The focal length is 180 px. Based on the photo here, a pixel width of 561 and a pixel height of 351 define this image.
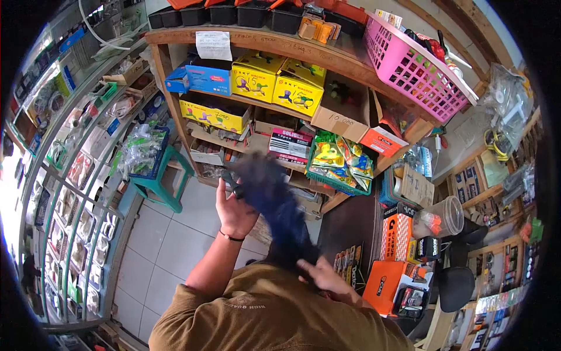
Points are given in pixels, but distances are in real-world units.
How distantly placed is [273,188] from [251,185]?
0.140 feet

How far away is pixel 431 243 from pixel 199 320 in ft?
2.321

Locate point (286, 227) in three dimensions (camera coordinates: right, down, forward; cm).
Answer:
(2.4, 9.0, 32.4)

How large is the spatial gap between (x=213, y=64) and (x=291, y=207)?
0.545m

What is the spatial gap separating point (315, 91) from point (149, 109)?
1301mm

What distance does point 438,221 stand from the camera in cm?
49.4

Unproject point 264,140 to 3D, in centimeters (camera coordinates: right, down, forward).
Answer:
(-4.1, -17.6, 82.6)

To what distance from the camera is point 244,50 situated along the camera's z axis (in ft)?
1.666

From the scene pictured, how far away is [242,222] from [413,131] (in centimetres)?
60.1

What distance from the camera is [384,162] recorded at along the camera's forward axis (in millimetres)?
630

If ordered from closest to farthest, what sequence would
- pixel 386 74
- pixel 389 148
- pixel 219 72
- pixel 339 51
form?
1. pixel 386 74
2. pixel 339 51
3. pixel 219 72
4. pixel 389 148

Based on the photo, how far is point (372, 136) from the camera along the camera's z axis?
0.538 meters

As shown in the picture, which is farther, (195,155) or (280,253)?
(195,155)

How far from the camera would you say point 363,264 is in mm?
625

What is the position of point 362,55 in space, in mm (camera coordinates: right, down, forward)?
(268, -373, 398)

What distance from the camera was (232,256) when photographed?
34.4 cm

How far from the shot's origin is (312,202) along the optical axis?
1.253m

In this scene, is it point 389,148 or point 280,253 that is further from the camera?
point 389,148

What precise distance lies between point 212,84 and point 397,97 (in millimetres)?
601

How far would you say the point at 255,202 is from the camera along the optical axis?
33.9 centimetres

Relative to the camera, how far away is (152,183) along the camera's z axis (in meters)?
0.924

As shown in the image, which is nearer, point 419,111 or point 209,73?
point 419,111

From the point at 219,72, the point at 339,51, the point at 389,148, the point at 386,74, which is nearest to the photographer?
the point at 386,74
